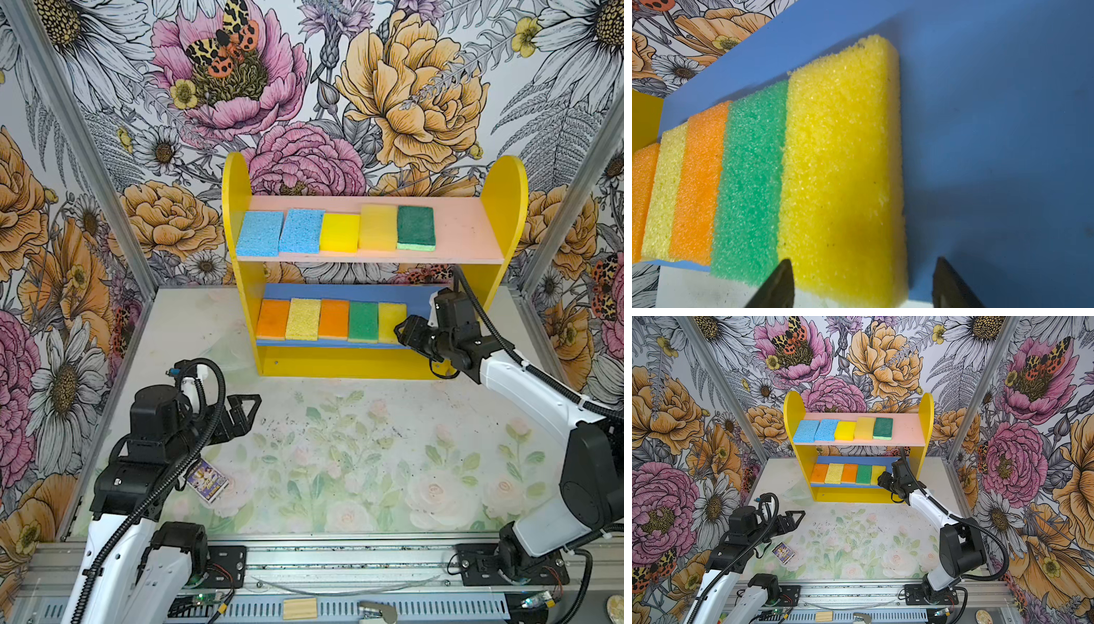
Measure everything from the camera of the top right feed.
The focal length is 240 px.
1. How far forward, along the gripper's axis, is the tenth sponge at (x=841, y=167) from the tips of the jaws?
It's 1.4 inches.
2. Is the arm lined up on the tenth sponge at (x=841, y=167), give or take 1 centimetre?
no
